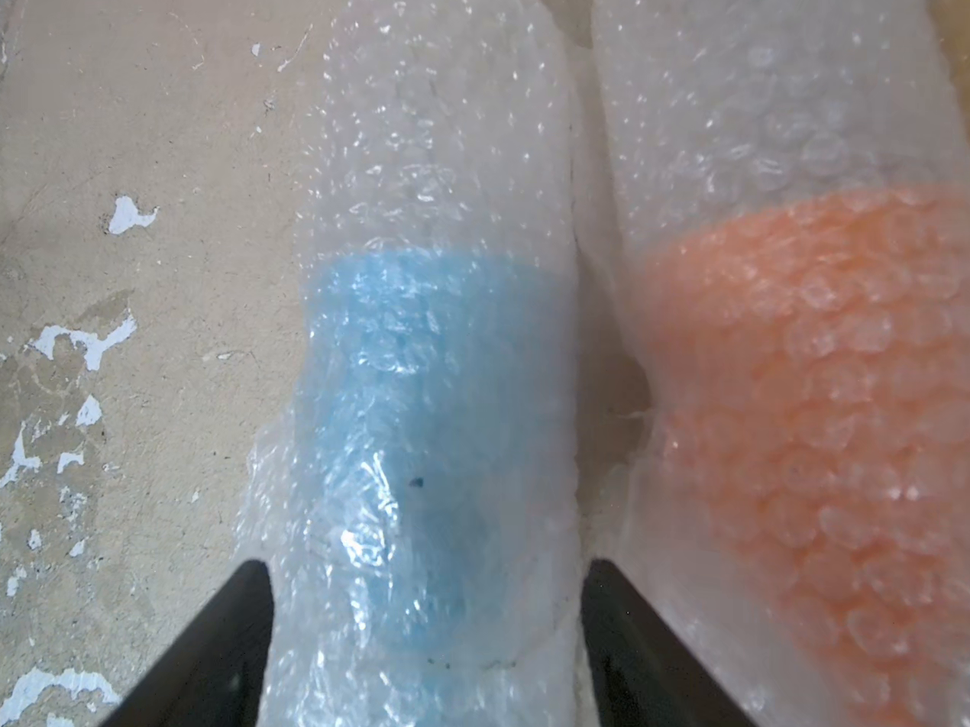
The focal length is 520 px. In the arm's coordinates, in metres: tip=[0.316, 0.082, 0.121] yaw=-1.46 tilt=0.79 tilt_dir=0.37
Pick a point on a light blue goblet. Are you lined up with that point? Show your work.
Light blue goblet: at (431, 397)
Spot straight below the gripper: (456, 564)
Error right in the image ≈ -0.005 m
Error up in the image ≈ 0.036 m
Image right, in the arm's axes = (cos(yaw), sin(yaw)) = (cos(-1.46), sin(-1.46)) = (0.111, -0.994)
Image up, in the arm's axes = (-sin(yaw), cos(yaw)) = (0.994, 0.111)
Move = error right × image right + error up × image up = -0.005 × (0.111, -0.994) + 0.036 × (0.994, 0.111) = (0.035, 0.009) m
New position = tip + move = (0.316, 0.082) + (0.035, 0.009) = (0.351, 0.091) m
Length of the move = √(0.035² + 0.009²) = 0.036 m
Lined up (within 0.02 m)? 0.036 ≥ 0.02, so no
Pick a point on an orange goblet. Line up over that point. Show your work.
Orange goblet: at (844, 397)
Spot straight below the gripper: (456, 564)
Error right in the image ≈ 0.084 m
Error up in the image ≈ 0.034 m
Image right, in the arm's axes = (cos(yaw), sin(yaw)) = (cos(-1.46), sin(-1.46)) = (0.111, -0.994)
Image up, in the arm's axes = (-sin(yaw), cos(yaw)) = (0.994, 0.111)
Move = error right × image right + error up × image up = 0.084 × (0.111, -0.994) + 0.034 × (0.994, 0.111) = (0.043, -0.080) m
New position = tip + move = (0.316, 0.082) + (0.043, -0.080) = (0.359, 0.002) m
Length of the move = √(0.043² + (-0.080)²) = 0.091 m
Lined up already (within 0.02 m)? 0.091 ≥ 0.02, so no
